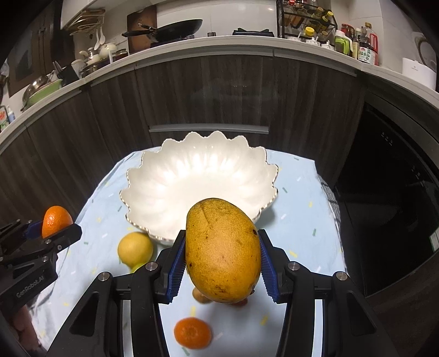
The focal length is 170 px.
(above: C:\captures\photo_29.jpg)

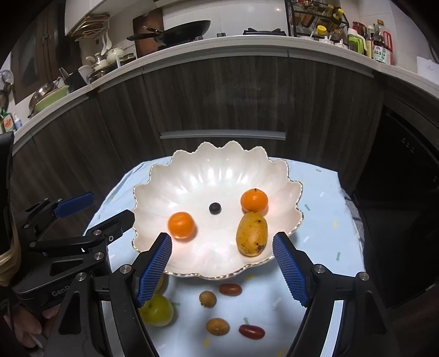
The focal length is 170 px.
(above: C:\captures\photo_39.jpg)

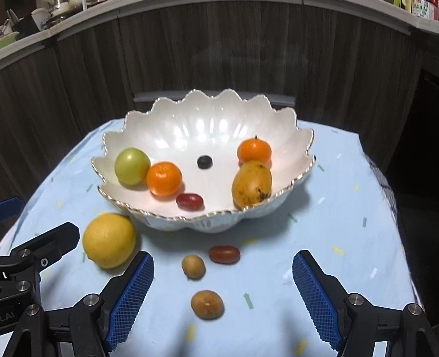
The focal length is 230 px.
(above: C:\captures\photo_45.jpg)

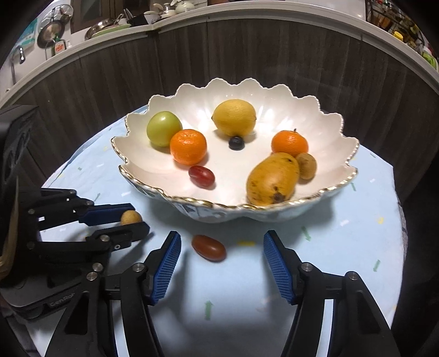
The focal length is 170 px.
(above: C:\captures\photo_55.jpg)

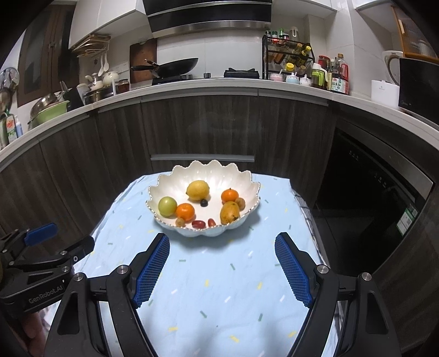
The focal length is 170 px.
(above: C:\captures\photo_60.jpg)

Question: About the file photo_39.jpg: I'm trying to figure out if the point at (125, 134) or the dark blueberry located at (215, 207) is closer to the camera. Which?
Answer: The dark blueberry located at (215, 207).

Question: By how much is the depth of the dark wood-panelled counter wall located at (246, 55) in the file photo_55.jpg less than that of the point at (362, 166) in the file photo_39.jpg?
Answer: 8.2 cm.

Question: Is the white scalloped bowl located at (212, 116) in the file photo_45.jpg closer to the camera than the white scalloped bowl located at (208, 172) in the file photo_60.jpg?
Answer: Yes.

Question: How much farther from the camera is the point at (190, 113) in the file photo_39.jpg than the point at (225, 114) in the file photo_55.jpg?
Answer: 44.9 cm.

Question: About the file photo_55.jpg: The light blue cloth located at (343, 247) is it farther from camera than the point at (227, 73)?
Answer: No.

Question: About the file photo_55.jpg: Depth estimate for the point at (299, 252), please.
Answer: About 13.2 cm.

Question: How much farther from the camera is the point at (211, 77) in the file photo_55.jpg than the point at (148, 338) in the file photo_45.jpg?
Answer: 48.7 cm.

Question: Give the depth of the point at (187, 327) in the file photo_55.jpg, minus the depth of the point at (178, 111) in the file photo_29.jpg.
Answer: -58.9 cm.

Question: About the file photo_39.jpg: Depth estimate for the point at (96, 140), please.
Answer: About 73.1 cm.

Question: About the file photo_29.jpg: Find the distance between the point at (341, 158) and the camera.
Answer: About 66.3 cm.

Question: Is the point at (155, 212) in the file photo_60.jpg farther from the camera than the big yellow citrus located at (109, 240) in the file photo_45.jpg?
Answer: Yes.

